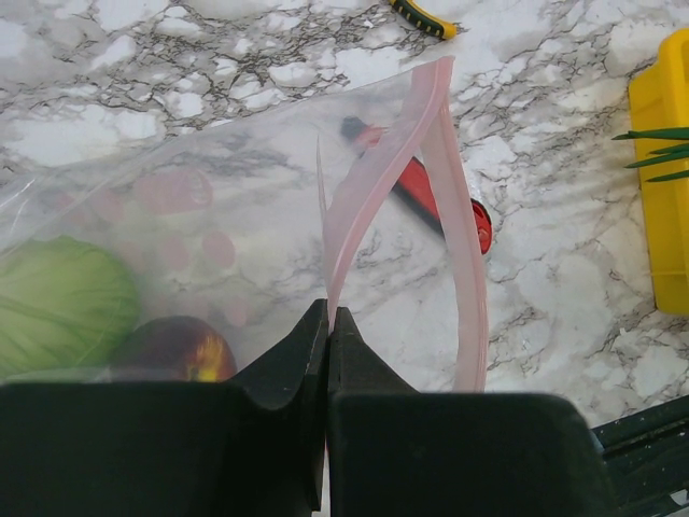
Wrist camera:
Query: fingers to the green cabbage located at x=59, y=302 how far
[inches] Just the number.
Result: 9.0
